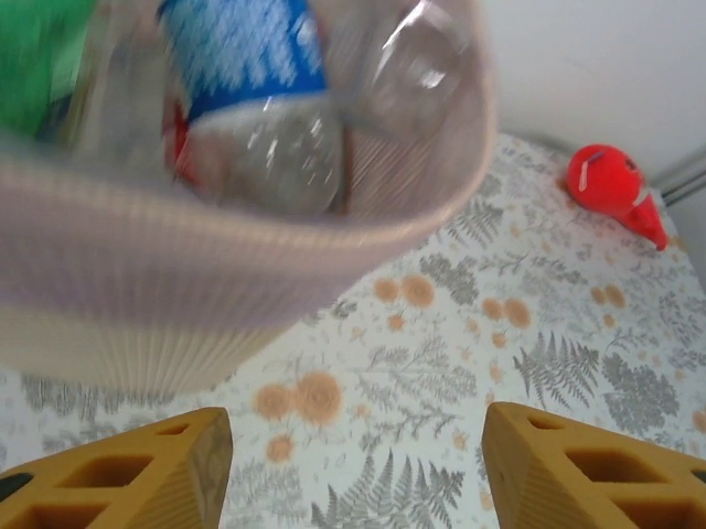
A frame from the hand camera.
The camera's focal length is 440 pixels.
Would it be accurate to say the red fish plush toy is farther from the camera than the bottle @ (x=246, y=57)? Yes
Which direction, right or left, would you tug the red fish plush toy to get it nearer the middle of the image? Left
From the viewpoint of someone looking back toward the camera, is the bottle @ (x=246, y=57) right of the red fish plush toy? Yes
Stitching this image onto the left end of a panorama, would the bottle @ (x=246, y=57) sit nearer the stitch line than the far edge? No
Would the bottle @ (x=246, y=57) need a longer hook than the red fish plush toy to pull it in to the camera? No
